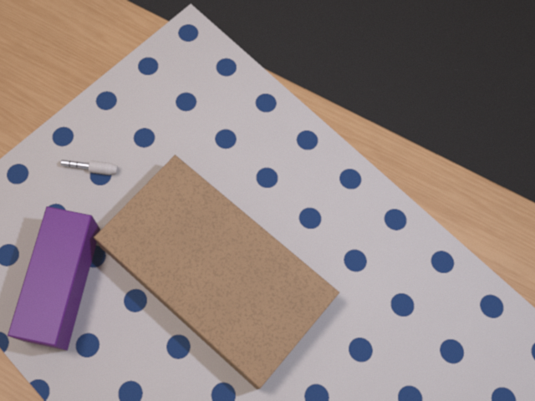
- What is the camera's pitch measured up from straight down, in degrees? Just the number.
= 19
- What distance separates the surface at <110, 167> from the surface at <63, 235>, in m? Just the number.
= 0.094
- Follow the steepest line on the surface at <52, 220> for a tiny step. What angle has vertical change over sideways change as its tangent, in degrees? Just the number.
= 0
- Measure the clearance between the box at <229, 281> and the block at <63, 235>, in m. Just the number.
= 0.005
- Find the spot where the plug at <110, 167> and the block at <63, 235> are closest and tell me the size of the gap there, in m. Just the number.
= 0.054
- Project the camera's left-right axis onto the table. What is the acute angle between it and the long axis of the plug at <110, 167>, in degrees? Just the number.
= 6
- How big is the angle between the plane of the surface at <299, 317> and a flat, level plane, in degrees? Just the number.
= 0
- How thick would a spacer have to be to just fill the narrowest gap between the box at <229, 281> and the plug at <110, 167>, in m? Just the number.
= 0.041
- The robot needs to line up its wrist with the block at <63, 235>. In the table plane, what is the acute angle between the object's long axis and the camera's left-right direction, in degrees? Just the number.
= 80
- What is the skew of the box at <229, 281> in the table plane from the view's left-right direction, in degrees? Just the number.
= 40
